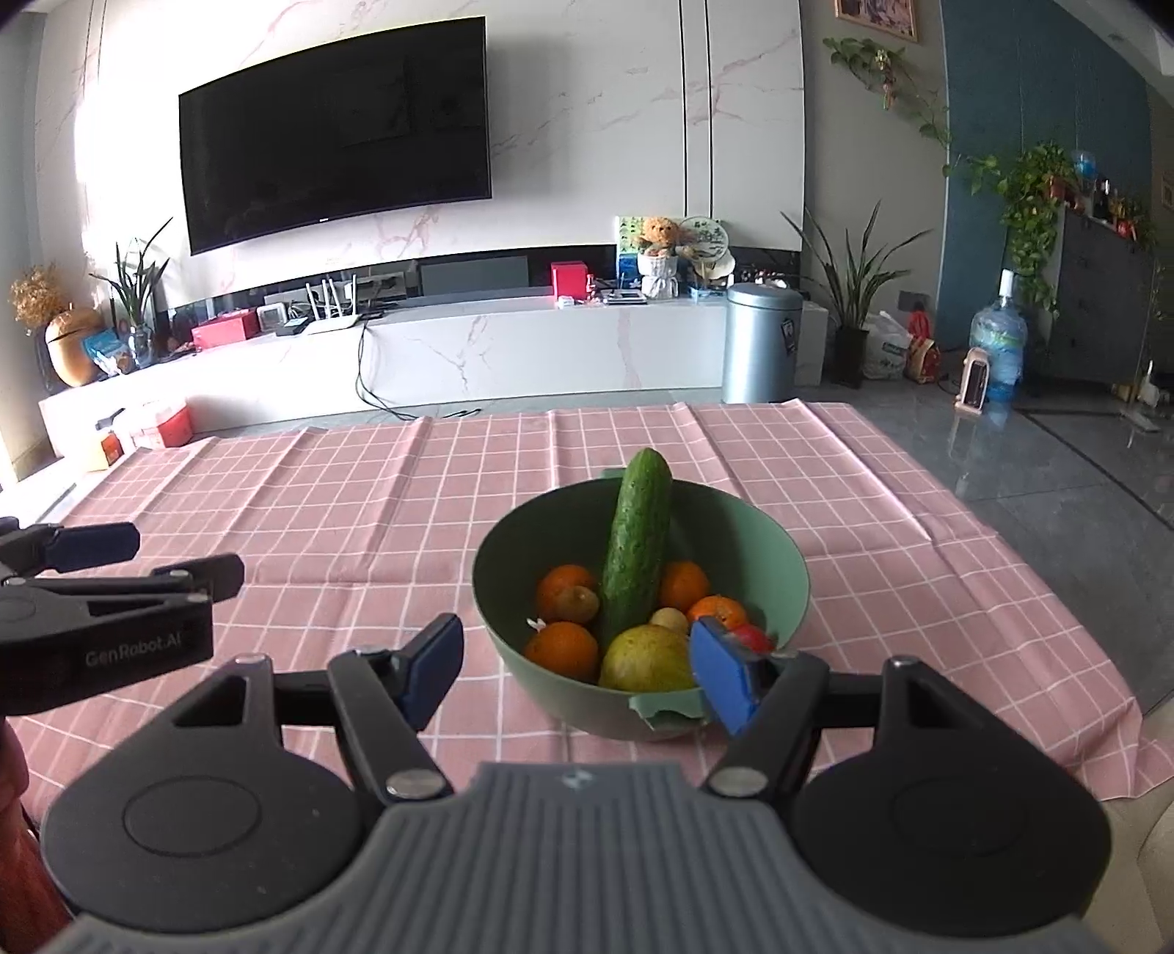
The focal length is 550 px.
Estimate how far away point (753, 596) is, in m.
0.35
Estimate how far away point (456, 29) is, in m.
1.30
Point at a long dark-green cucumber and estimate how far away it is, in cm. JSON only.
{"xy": [639, 547], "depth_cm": 34.1}
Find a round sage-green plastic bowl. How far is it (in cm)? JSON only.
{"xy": [789, 588], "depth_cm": 30.9}
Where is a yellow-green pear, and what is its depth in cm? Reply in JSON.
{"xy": [646, 661], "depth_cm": 26.6}
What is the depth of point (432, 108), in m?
1.45
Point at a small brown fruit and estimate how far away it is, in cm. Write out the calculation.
Pixel: (577, 604)
Opposite edges: (552, 601), (599, 608)
Apparent span = √((599 − 552)² + (608 − 601)²) = 48 px
True span ≈ 2.9 cm
Depth = focal length × true span ÷ apparent span = 550 × 2.9 ÷ 48 = 33.2 cm
